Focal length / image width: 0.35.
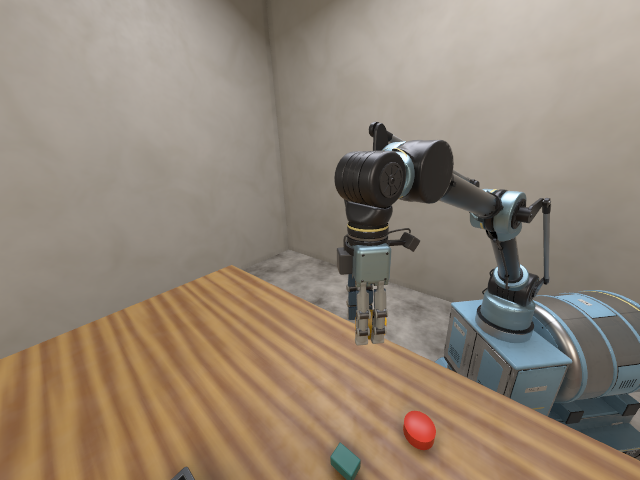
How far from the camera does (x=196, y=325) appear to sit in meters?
0.783

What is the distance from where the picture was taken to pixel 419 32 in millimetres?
1785

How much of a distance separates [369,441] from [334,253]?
2.540 metres

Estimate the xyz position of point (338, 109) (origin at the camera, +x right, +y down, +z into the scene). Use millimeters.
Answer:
(181, -1278, 2383)

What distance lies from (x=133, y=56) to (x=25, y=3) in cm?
52.1

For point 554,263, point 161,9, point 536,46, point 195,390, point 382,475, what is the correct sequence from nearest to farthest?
1. point 382,475
2. point 195,390
3. point 536,46
4. point 554,263
5. point 161,9

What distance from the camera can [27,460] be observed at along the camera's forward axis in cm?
44.9

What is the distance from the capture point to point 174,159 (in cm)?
219.1

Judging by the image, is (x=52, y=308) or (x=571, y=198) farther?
(x=52, y=308)

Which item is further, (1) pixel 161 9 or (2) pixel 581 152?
(1) pixel 161 9

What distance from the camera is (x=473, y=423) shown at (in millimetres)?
479

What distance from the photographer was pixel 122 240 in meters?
2.018

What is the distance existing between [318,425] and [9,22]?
8.499 ft

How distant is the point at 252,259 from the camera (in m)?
3.082

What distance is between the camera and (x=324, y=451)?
445mm

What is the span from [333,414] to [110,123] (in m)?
2.407

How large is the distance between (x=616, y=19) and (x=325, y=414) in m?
2.239

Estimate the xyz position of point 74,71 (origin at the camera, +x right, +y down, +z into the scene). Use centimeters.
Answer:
(-164.8, -113.1, 163.4)

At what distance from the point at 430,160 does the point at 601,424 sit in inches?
63.33

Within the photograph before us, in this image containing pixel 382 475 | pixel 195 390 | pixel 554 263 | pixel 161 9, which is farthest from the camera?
pixel 161 9

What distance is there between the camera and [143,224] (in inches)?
83.02

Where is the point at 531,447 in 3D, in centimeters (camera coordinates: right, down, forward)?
(38.1, 37.3, 43.8)
